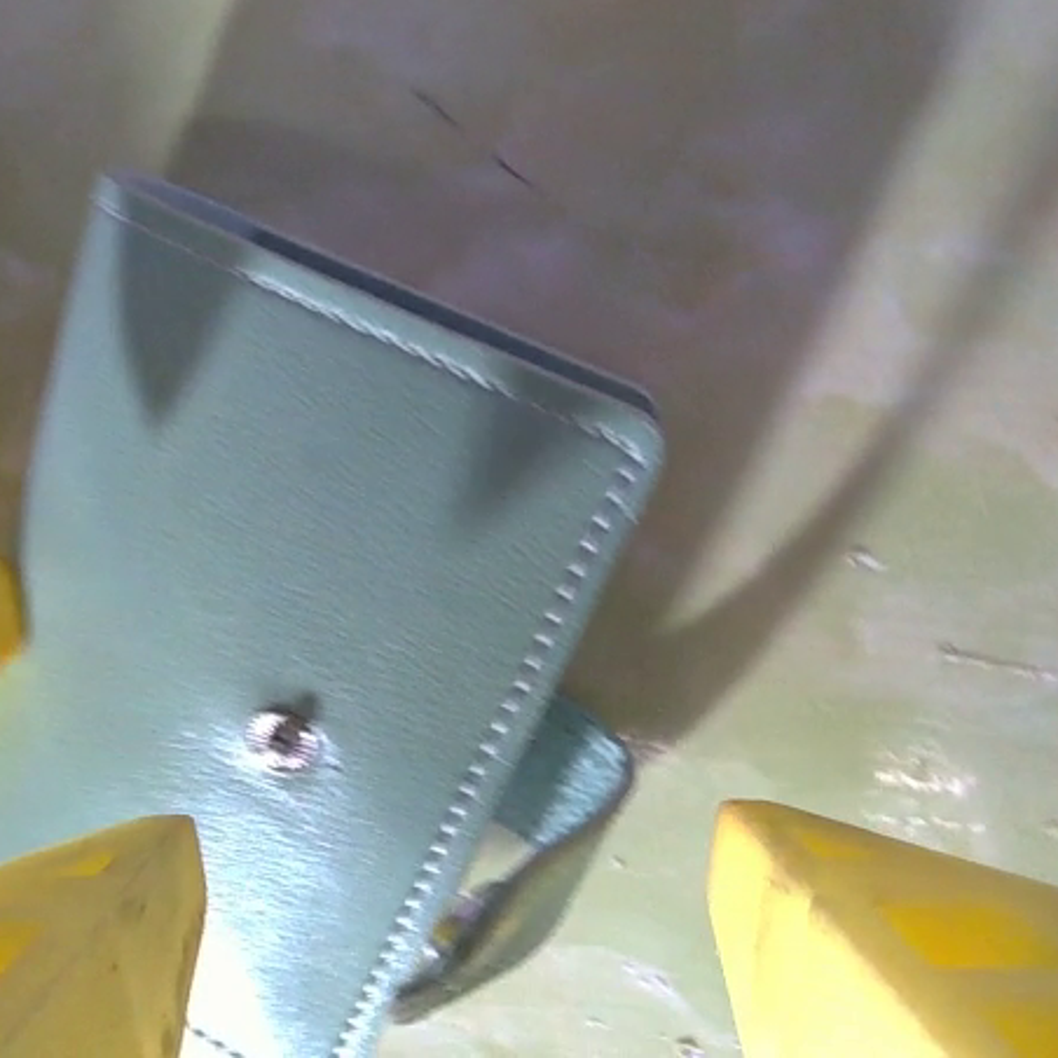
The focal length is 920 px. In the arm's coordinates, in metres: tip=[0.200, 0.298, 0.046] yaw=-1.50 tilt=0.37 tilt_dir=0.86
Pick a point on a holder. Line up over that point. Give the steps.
Holder: at (317, 591)
Going straight down, the gripper lands at: (487, 791)
Gap right in the image: about -0.019 m
Gap up in the image: about 0.023 m
Image right, in the arm's axes = (cos(yaw), sin(yaw)) = (cos(-1.50), sin(-1.50)) = (0.071, -0.997)
Image up, in the arm's axes = (-sin(yaw), cos(yaw)) = (0.997, 0.071)
Move = gap right * image right + gap up * image up = -0.019 * (0.071, -0.997) + 0.023 * (0.997, 0.071) = (0.022, 0.021) m
Goal = tip + move = (0.200, 0.298) + (0.022, 0.021) = (0.222, 0.319) m
Length of the move = sqrt(0.022^2 + 0.021^2) = 0.030 m
Lined up before moving (within 0.02 m)? 0.030 >= 0.02, so no
